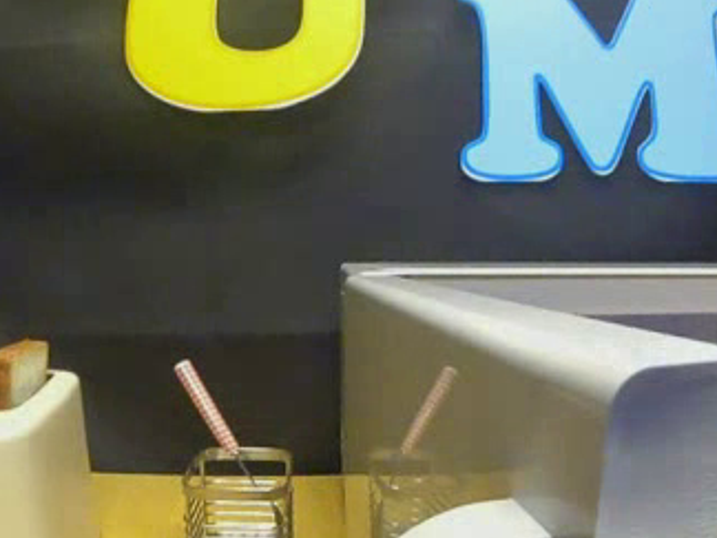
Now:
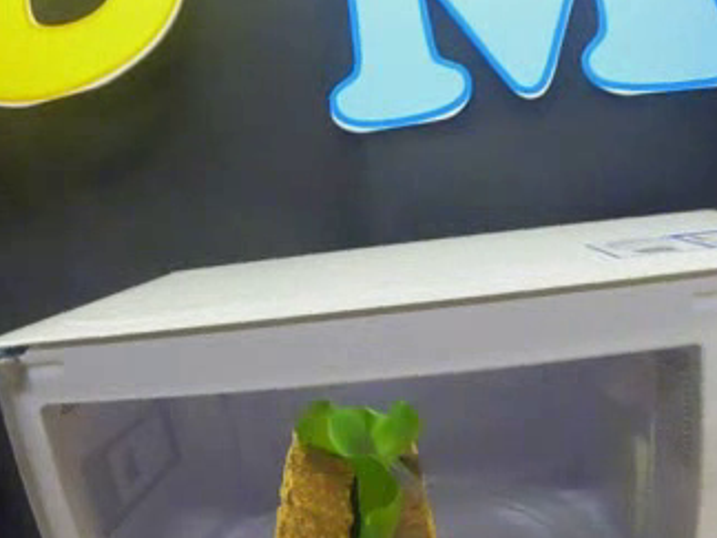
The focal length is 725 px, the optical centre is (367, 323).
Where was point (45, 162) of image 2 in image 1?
[197, 160]
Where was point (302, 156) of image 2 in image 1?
[433, 192]
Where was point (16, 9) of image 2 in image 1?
[202, 27]
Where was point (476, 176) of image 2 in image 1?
[557, 225]
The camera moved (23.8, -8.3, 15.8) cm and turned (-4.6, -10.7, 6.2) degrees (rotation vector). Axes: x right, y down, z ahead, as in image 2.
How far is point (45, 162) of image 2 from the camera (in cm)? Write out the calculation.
Same point in image 1: (197, 160)
Lens distortion: too large to triangulate
Depth ≈ 59.7 cm
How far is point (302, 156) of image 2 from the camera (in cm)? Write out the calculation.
Same point in image 1: (433, 192)
Lens distortion: too large to triangulate
Depth ≈ 56.4 cm
